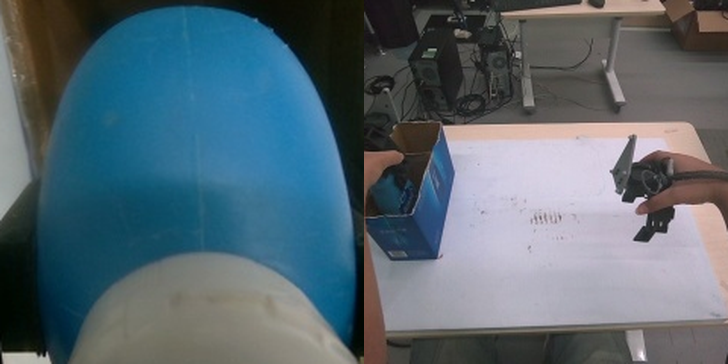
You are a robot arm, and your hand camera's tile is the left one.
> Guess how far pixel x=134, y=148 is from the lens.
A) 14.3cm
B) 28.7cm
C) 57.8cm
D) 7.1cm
D
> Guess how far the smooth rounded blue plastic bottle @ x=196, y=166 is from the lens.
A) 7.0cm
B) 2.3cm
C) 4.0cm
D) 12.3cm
A
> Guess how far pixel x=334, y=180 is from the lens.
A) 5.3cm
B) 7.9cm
B
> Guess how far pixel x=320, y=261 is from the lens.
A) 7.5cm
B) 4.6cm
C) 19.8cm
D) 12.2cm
A
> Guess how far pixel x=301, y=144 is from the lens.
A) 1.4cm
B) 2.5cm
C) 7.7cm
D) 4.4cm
C
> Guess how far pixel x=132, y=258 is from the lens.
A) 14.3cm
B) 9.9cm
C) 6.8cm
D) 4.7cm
C
